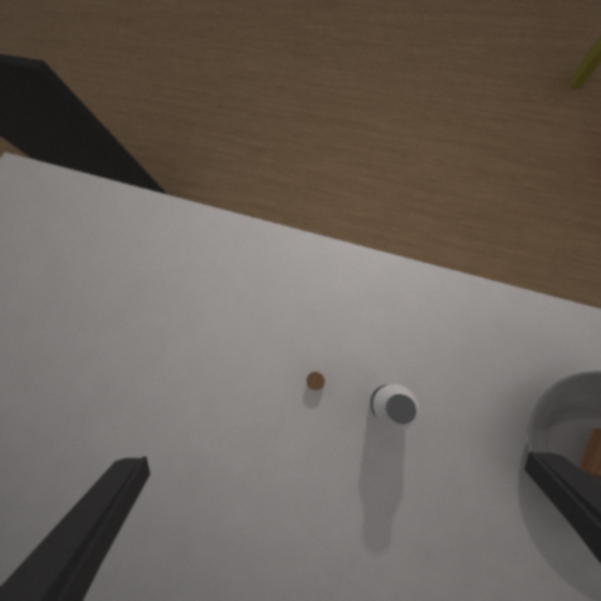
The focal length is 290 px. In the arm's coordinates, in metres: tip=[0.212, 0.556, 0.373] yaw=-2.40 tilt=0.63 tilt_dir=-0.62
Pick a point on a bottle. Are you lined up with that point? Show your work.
Bottle: at (394, 406)
Spot straight below the gripper: (344, 401)
Gap right in the picture ≈ 0.052 m
Gap up in the picture ≈ -0.001 m
Picture right, in the arm's axes = (cos(yaw), sin(yaw)) = (cos(-2.40), sin(-2.40)) = (-0.737, -0.675)
Picture up, in the arm's axes = (-sin(yaw), cos(yaw)) = (0.675, -0.737)
Move = gap right × picture right + gap up × picture up = 0.052 × (-0.737, -0.675) + (-0.001) × (0.675, -0.737) = (-0.039, -0.034) m
New position = tip + move = (0.212, 0.556) + (-0.039, -0.034) = (0.173, 0.522) m
Distance to move = √((-0.039)² + (-0.034)²) = 0.052 m
Lined up (within 0.02 m)? 0.052 ≥ 0.02, so no
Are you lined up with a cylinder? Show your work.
Cylinder: at (316, 380)
Spot straight below the gripper: (344, 401)
Gap right in the picture ≈ -0.039 m
Gap up in the picture ≈ 0.029 m
Picture right, in the arm's axes = (cos(yaw), sin(yaw)) = (cos(-2.40), sin(-2.40)) = (-0.737, -0.675)
Picture up, in the arm's axes = (-sin(yaw), cos(yaw)) = (0.675, -0.737)
Move = gap right × picture right + gap up × picture up = -0.039 × (-0.737, -0.675) + 0.029 × (0.675, -0.737) = (0.048, 0.005) m
New position = tip + move = (0.212, 0.556) + (0.048, 0.005) = (0.260, 0.561) m
Distance to move = √(0.048² + 0.005²) = 0.048 m
Lined up (within 0.02 m)? 0.048 ≥ 0.02, so no
